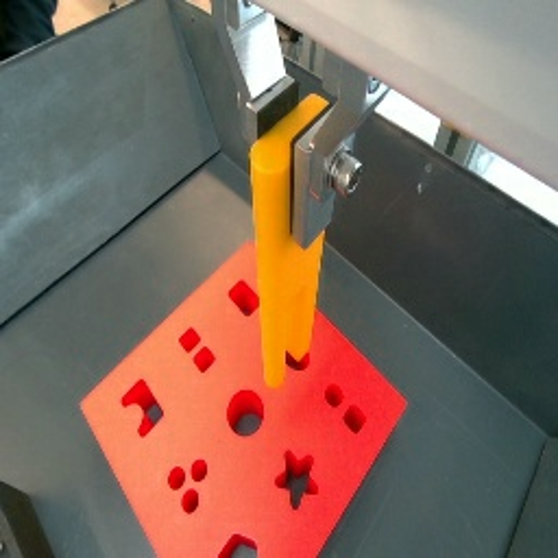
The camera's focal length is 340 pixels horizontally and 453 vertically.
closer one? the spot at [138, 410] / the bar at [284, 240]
The bar at [284, 240]
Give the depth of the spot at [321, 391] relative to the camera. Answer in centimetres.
33.9 cm
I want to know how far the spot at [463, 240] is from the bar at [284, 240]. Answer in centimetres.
29.1 cm
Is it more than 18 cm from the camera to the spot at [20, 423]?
Yes
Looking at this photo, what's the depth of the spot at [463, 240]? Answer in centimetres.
36.1 cm
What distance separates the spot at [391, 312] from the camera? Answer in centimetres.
43.8 cm
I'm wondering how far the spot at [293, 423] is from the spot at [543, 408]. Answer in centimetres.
27.2 cm
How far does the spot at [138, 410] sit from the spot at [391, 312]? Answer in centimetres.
31.0 cm
